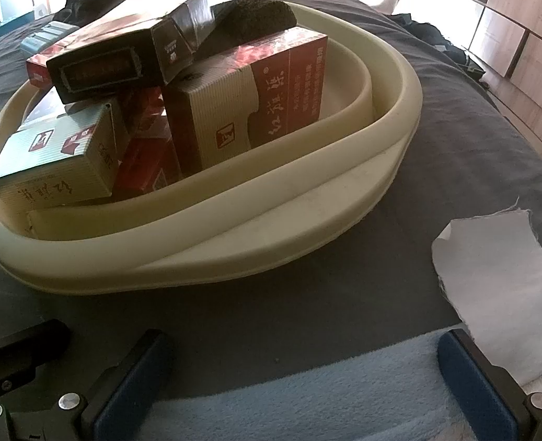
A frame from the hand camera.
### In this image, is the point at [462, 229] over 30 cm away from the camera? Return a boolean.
false

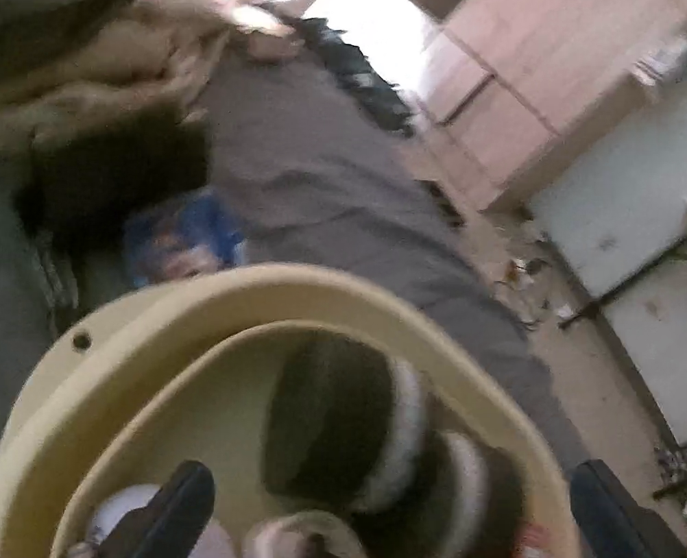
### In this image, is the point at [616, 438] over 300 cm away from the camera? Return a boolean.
false

